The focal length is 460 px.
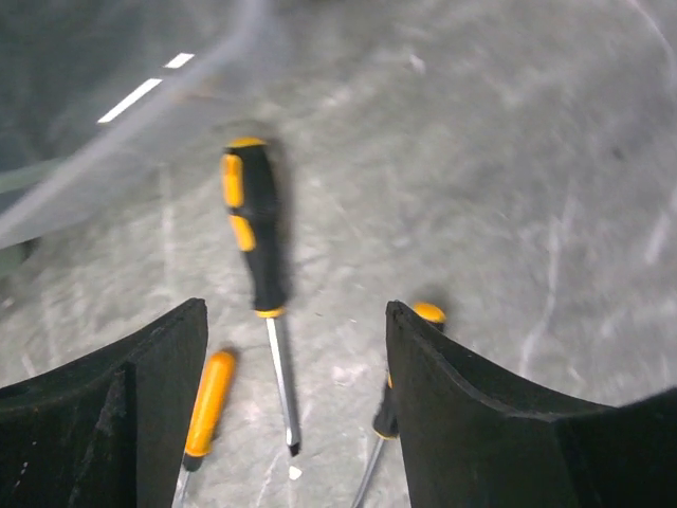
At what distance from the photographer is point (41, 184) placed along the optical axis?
0.183 meters

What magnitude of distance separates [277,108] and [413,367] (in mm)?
199

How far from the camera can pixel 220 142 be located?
27.3 cm

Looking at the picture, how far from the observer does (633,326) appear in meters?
0.250

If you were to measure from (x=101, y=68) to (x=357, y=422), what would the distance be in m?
0.276

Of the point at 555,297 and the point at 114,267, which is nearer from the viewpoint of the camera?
the point at 555,297

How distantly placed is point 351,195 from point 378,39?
84mm

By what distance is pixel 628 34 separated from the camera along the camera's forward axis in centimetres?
22.6

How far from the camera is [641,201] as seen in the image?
9.37 inches

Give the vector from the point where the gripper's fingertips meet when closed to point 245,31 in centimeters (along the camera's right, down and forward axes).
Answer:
(-1.8, -9.5, 0.8)

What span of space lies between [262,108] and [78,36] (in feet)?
0.431

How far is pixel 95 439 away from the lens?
7.2 centimetres

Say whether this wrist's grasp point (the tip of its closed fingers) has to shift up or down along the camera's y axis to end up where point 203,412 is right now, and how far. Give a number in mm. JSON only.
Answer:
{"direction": "down", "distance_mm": 84}

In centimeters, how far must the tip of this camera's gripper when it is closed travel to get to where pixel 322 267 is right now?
12.8

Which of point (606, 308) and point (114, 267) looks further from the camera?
point (114, 267)

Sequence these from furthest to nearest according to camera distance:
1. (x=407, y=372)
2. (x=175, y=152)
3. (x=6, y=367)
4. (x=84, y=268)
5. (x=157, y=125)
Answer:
(x=6, y=367) > (x=84, y=268) > (x=175, y=152) > (x=157, y=125) > (x=407, y=372)

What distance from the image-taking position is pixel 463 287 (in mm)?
262

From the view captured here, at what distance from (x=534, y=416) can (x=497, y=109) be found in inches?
8.74

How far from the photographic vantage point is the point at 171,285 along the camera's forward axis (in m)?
0.298

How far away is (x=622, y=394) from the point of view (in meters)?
0.257

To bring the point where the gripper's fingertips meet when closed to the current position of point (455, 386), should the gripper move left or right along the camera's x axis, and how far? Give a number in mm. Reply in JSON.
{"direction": "right", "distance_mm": 34}

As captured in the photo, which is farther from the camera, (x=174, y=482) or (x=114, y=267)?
(x=114, y=267)

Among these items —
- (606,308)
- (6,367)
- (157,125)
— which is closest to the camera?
(157,125)

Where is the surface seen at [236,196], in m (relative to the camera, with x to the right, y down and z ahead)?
(-0.056, -0.031, 0.247)

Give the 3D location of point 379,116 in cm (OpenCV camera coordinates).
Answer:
(2.2, -7.5, 25.4)

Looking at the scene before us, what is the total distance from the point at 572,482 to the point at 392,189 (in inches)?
8.65

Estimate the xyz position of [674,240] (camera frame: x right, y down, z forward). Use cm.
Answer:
(16.9, -0.7, 23.9)
